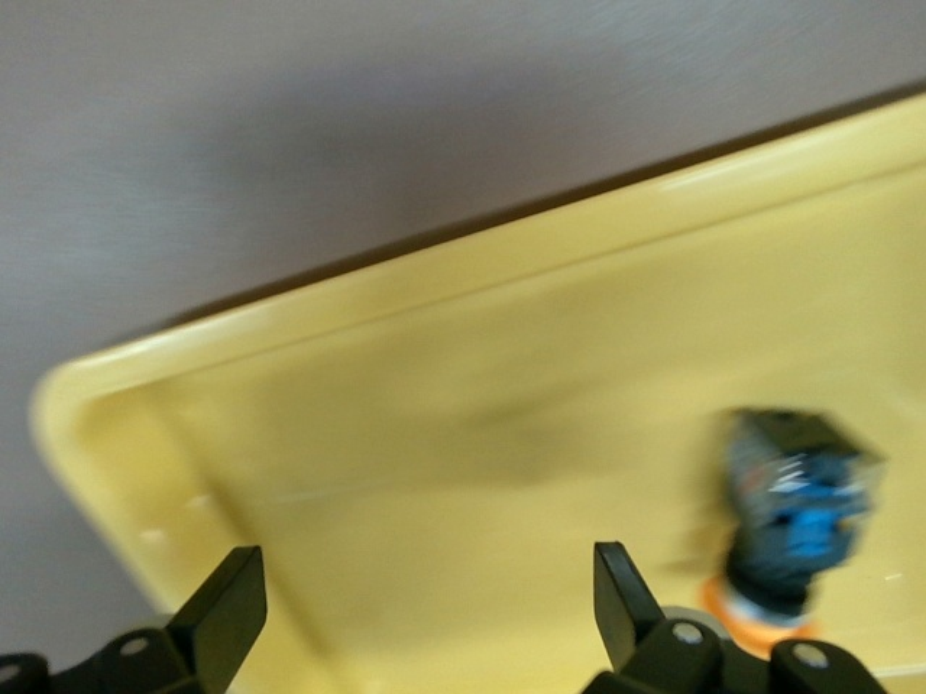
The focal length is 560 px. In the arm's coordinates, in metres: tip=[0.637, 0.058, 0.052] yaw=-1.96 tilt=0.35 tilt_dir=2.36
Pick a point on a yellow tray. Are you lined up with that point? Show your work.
Yellow tray: at (426, 425)
Spot straight below the gripper: (455, 445)
Gap right in the image ≈ -0.011 m
Gap up in the image ≈ 0.008 m
Image right, in the arm's axes = (cos(yaw), sin(yaw)) = (cos(-1.96), sin(-1.96)) = (-0.379, -0.925)
Image up, in the arm's axes = (-sin(yaw), cos(yaw)) = (0.925, -0.379)
Move = gap right × image right + gap up × image up = -0.011 × (-0.379, -0.925) + 0.008 × (0.925, -0.379) = (0.012, 0.007) m
New position = tip + move = (0.637, 0.058) + (0.012, 0.007) = (0.649, 0.065) m
Length of the move = √(0.012² + 0.007²) = 0.014 m
Lined up (within 0.02 m)? 0.014 < 0.02, so yes
